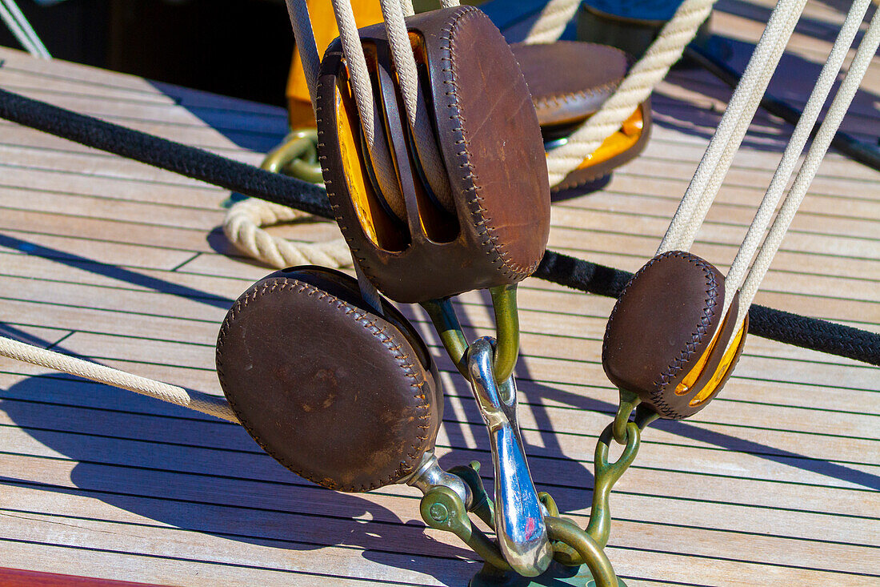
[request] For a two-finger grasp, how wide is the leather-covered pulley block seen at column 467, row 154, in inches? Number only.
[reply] 6.3
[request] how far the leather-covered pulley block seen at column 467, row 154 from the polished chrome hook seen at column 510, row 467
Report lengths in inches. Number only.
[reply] 8.3
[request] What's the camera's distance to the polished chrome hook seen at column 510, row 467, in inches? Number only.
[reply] 32.1
